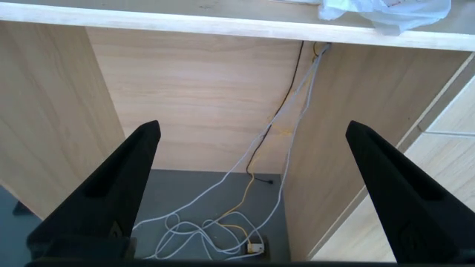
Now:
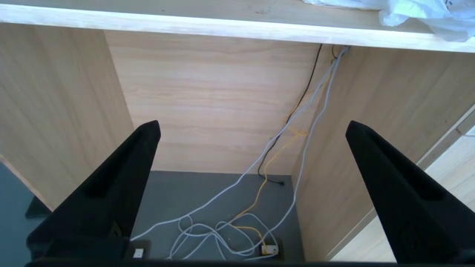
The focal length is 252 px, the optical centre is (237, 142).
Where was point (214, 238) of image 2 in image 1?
[200, 236]
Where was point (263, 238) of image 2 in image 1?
[249, 236]
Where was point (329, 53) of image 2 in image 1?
[311, 51]
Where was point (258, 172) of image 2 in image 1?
[247, 171]
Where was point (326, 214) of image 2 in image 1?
[309, 213]
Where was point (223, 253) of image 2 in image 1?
[208, 251]
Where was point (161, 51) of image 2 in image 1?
[144, 49]
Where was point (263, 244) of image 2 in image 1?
[249, 242]
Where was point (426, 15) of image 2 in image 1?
[357, 9]
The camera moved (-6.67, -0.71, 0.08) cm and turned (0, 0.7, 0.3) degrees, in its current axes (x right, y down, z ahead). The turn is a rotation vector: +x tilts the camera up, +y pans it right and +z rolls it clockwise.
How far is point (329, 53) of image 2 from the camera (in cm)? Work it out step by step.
Same point in image 1: (311, 51)
Lens distortion: small
Without the rotation = (311, 51) rotated by (0, -0.7, -0.3) degrees = (307, 51)
Disparity in x = 307 - 329 = -22 px
Pixels from centre = 307 - 237 = 70 px
Depth = (focal length · move right - pixels from centre · move ahead) / disparity = (252 · (-6.67) - 70 · 0.08) / (-22) = (-1680.84 - 5.6) / (-22) = -1686.44 / (-22) = 76.7 cm
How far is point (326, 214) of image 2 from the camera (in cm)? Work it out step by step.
Same point in image 1: (309, 213)
Lens distortion: small
Without the rotation = (309, 213) rotated by (0, -0.7, -0.3) degrees = (306, 212)
Disparity in x = 306 - 326 = -20 px
Pixels from centre = 306 - 237 = 69 px
Depth = (focal length · move right - pixels from centre · move ahead) / disparity = (252 · (-6.67) - 69 · 0.08) / (-20) = (-1680.84 - 5.52) / (-20) = -1686.36 / (-20) = 84.3 cm
